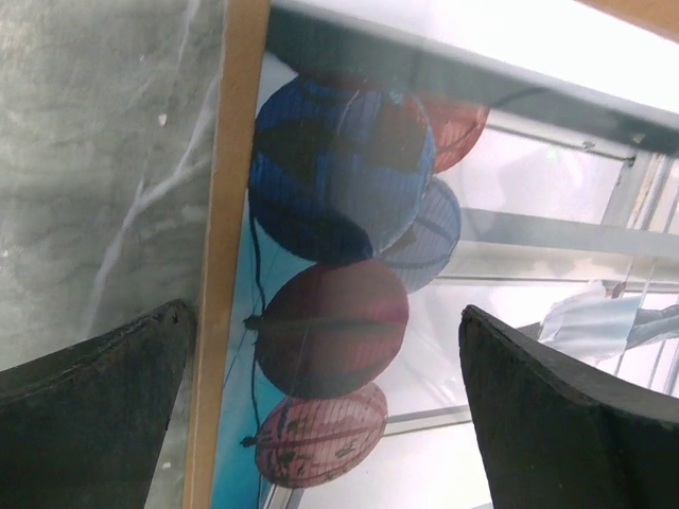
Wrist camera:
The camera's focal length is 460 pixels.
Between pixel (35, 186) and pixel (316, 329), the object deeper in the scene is pixel (316, 329).
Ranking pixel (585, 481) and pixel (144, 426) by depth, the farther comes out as pixel (144, 426).
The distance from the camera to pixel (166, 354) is 5.1 inches.
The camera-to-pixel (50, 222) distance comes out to 5.0 inches.
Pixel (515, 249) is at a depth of 7.9 inches.
